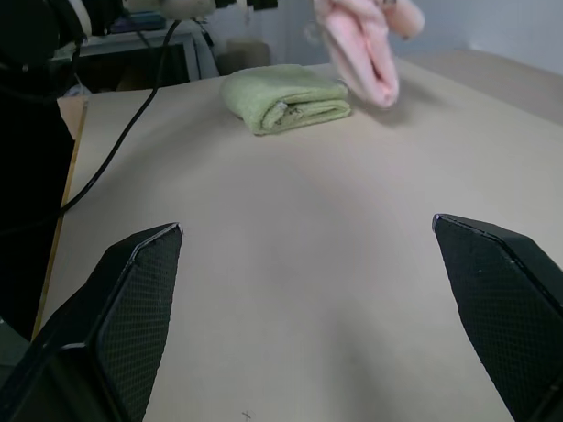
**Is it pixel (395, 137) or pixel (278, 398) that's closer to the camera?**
pixel (278, 398)

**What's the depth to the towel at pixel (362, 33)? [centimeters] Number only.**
41.1

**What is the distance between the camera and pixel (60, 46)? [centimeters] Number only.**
29.1

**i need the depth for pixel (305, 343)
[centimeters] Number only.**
22.4

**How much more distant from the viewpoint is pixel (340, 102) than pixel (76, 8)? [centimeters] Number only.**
19.8

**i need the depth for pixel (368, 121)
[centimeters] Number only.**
49.4

